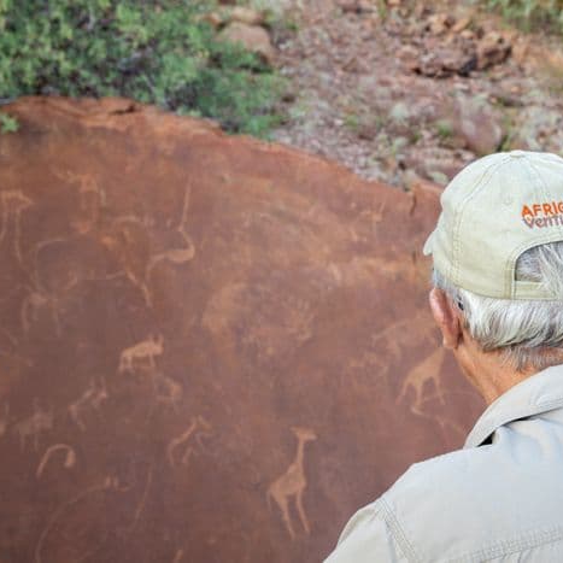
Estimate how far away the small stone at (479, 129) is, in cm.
399.2
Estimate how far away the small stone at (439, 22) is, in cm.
474.6
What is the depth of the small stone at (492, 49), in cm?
470.3
